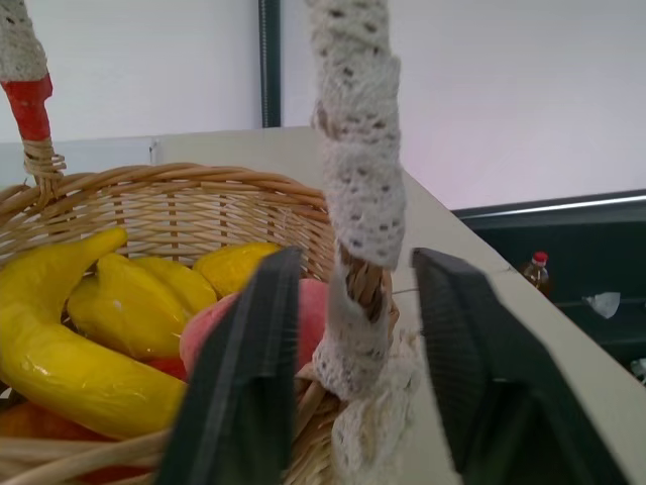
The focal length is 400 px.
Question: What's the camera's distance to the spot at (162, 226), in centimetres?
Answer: The depth is 26.7 centimeters.

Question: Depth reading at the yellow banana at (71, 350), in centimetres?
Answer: About 16.8 centimeters.

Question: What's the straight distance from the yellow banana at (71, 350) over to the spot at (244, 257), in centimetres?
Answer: That's roughly 10.9 centimeters.

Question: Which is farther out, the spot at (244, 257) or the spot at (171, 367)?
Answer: The spot at (244, 257) is the more distant one.

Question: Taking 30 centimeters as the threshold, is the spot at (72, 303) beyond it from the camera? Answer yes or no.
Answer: No

